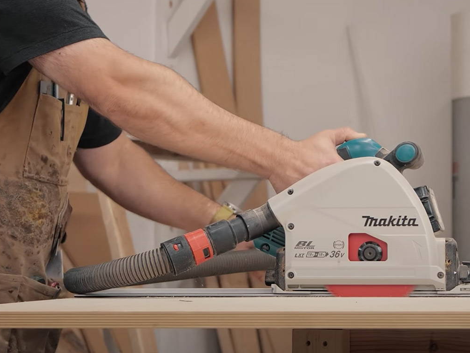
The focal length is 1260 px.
**The hose connector at [217, 238] — how wide is it in reality? (in centimetres) No need to be exact. Number only.**
5

**Along its longest axis, how long is the hose connector at [217, 238]? (in centimetres) No need to be exact. Number only.**
18

